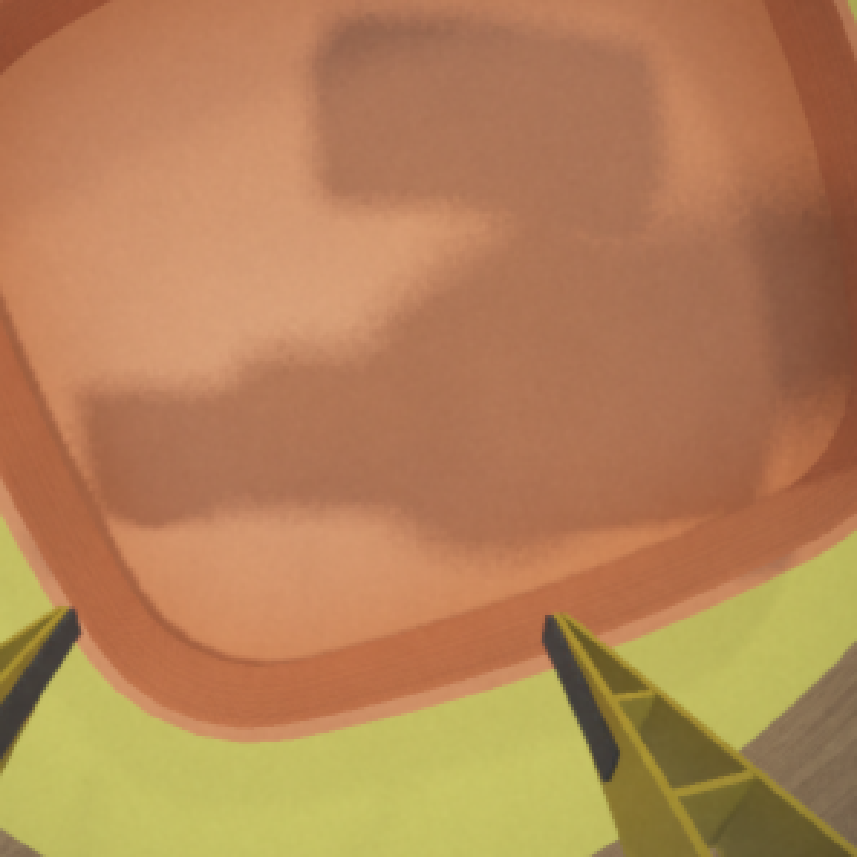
whats the distance gripper tips -> the tray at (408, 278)
Report lengths in cm. Leave out the unit.
Answer:
7.8
Relative to my fingertips, how far to the side is the surface at (168, 468)? Report lengths in cm. Leave out the unit. Count right as positive.
Answer:
-3.7
With depth held fixed, what translation aligns the gripper with the surface at (855, 131)? Report lengths in cm. Leave out the unit. Count right and up as positive.
Answer:
(+12.9, +11.2)
The surface at (168, 468): how far above or below the gripper axis, as the wrist camera sees it? Report lengths in cm. Leave out the unit. Use signs: + is up.
Answer:
+1.9
How far should I advance the hand so its fingertips are level with the surface at (168, 468)? Report lengths in cm. Leave out the unit.
Answer:
4.0
